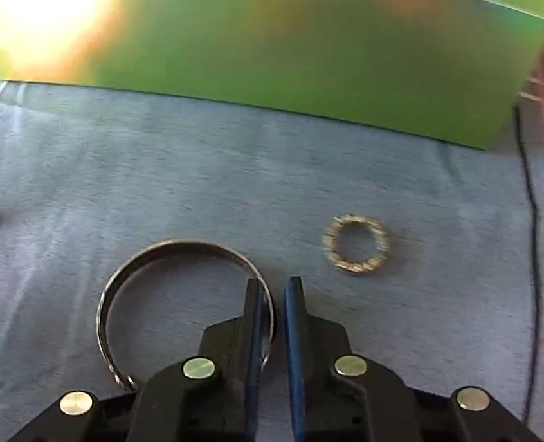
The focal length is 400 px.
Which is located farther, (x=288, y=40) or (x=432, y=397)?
(x=288, y=40)

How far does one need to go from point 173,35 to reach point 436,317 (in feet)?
0.474

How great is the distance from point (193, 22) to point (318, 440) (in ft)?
0.454

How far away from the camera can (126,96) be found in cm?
17.9

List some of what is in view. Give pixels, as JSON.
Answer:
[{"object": "sparkly ring", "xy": [359, 253]}, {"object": "thin black cable", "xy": [534, 234]}, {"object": "large silver bangle", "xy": [149, 257]}]

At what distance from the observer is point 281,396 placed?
4.66 inches

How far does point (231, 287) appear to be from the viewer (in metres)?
0.136

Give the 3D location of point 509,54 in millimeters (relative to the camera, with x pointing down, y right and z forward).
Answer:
(-56, 83, 111)

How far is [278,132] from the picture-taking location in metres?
0.166

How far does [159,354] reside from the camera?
125mm

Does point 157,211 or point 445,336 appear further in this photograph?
point 157,211

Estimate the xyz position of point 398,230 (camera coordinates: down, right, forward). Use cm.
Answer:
(0.4, 4.8, 14.4)

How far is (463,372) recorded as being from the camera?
0.385 feet

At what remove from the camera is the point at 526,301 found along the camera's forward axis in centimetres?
12.5

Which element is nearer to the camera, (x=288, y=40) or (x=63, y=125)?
(x=288, y=40)

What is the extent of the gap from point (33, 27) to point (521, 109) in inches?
9.75

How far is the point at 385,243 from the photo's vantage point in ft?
0.454

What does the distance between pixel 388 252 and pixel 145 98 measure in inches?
5.17
